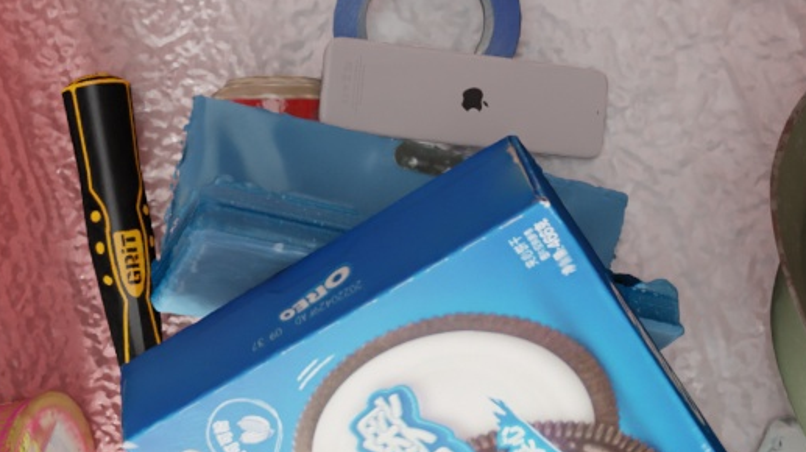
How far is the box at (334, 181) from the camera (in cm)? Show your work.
Endpoints: (165, 211), (683, 325)
True size ~ 24.7 cm
Apparent size = sqrt((683 - 165)**2 + (325 - 211)**2) = 530 px
Focal length ~ 1430 px
Depth = focal length * true size / apparent size = 1430 * 24.7 / 530 = 66.6 cm
